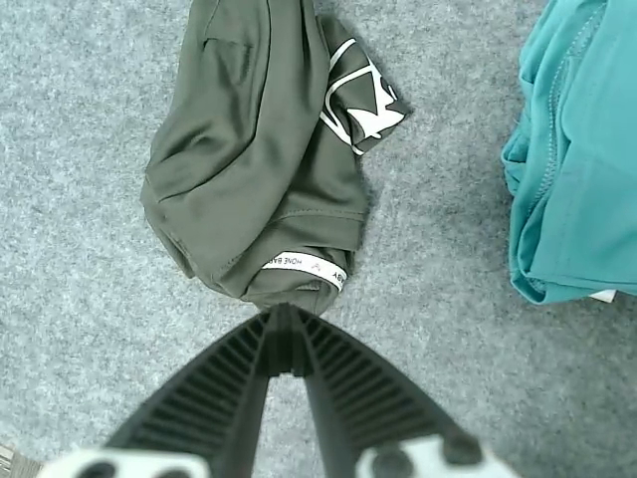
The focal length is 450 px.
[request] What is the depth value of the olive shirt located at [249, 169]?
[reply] 9 inches.
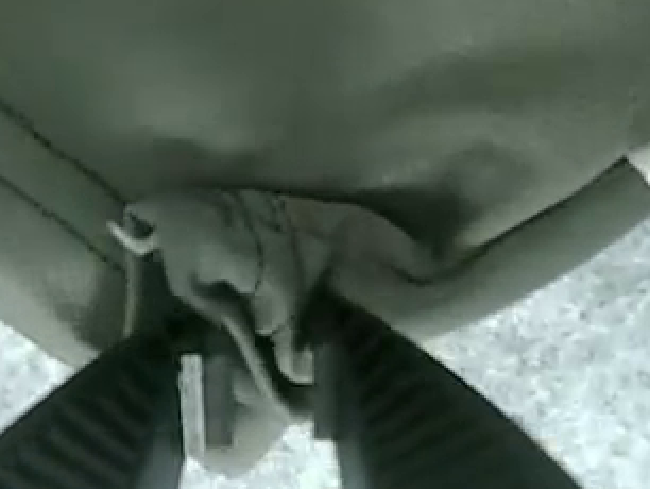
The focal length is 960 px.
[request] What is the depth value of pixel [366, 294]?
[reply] 5 inches.
